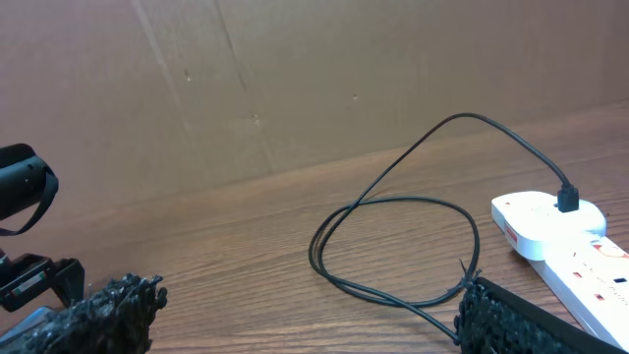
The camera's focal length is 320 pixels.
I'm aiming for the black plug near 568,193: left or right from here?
Confirmed: right.
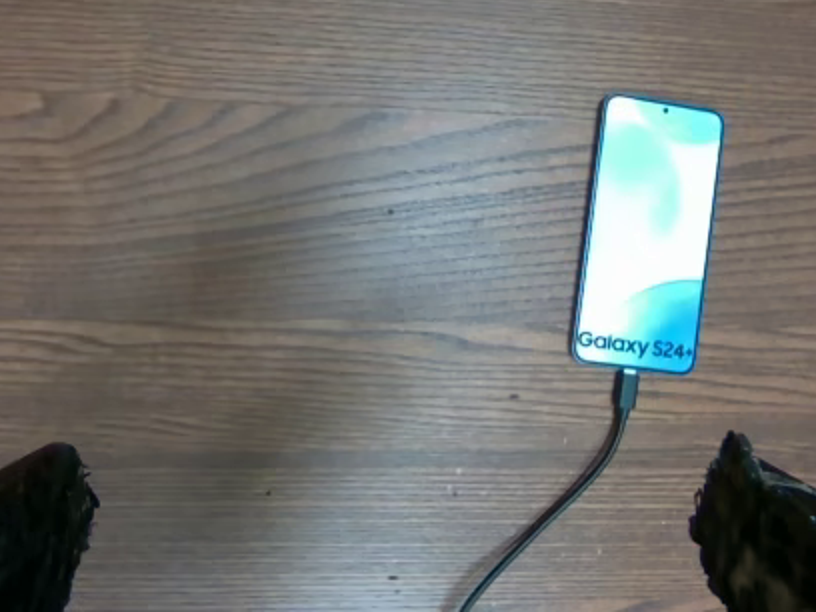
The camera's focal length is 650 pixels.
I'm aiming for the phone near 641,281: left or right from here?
Confirmed: right.
